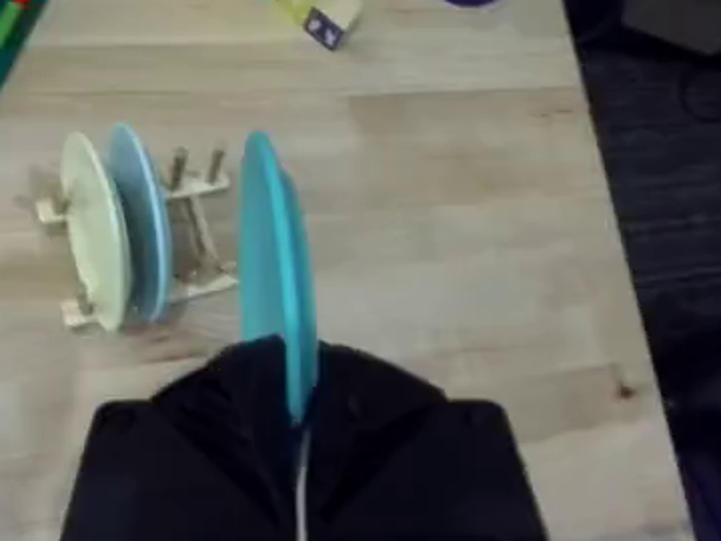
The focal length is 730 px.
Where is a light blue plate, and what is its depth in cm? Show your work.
Pixel: (131, 167)
Edges: (125, 125), (160, 317)
Apparent size = √((160 - 125)² + (317 - 125)²) = 195 px
Actual size ≈ 10.5 cm
Distance from the camera = focal length × actual size / apparent size = 730 × 10.5 / 195 = 39.3 cm
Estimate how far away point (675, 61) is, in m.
1.86
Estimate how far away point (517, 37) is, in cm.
60.7
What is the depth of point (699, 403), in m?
1.04
